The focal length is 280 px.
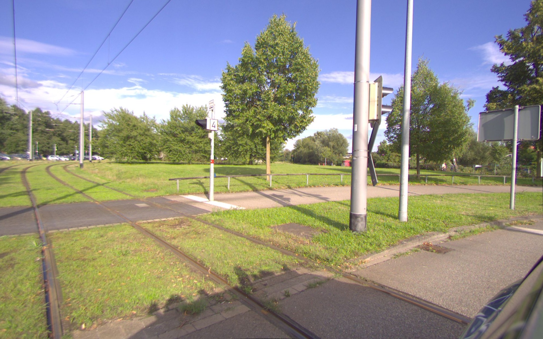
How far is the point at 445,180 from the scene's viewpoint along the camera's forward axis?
67.5ft

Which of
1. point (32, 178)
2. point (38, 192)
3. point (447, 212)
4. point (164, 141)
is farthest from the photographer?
point (164, 141)

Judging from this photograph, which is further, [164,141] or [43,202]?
[164,141]

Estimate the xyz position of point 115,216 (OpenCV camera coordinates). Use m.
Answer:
(-3.97, 1.26, 7.30)

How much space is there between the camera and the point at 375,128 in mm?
5650

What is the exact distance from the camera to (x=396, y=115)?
20.4m

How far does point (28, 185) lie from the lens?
46.4 ft

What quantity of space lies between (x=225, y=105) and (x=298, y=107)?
165 inches

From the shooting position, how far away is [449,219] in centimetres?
695

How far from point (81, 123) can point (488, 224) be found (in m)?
38.4

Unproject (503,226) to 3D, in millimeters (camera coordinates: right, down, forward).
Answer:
(5788, 1420, 6896)

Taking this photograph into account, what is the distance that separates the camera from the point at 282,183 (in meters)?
15.0

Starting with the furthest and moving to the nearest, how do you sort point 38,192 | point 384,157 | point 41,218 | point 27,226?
point 384,157 → point 38,192 → point 41,218 → point 27,226

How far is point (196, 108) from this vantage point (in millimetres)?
45864

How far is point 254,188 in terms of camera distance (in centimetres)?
1367

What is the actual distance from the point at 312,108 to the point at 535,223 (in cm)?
1290

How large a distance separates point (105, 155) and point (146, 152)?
5827 millimetres

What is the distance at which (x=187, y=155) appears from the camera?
43.1 m

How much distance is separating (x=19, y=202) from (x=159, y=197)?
419 cm

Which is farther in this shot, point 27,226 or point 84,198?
point 84,198

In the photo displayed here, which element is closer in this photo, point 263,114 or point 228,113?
point 263,114

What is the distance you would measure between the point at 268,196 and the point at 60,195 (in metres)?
7.99

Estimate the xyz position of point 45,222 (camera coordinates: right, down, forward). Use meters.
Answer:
(-5.14, 1.24, 6.49)
